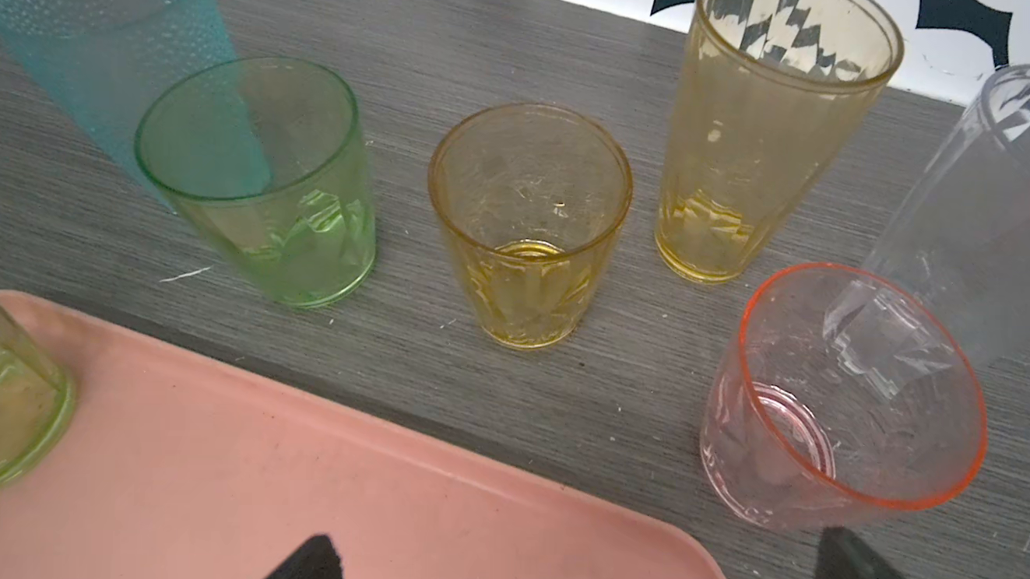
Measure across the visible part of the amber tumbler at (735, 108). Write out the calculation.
True span ≈ 7.2 cm
Endpoints: (681, 71), (823, 170)
Span in pixels = √((823 − 681)² + (170 − 71)²) = 173 px
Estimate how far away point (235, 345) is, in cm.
25.8
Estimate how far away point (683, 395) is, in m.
0.266
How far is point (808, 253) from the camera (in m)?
0.328
